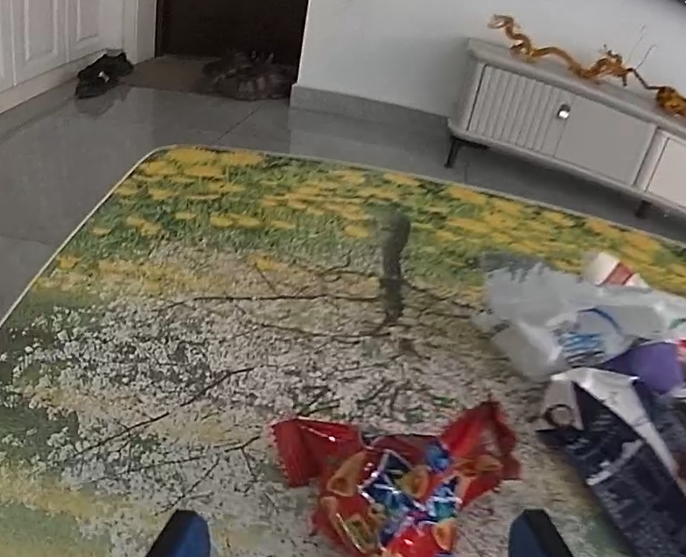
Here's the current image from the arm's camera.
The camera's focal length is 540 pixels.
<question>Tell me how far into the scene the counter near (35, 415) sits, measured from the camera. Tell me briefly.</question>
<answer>20.2 centimetres from the camera.</answer>
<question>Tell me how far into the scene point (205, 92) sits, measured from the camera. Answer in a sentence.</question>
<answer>I'd estimate 210.1 centimetres.</answer>
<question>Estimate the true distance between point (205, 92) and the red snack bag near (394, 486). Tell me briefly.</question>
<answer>Somewhere around 220.5 centimetres.</answer>
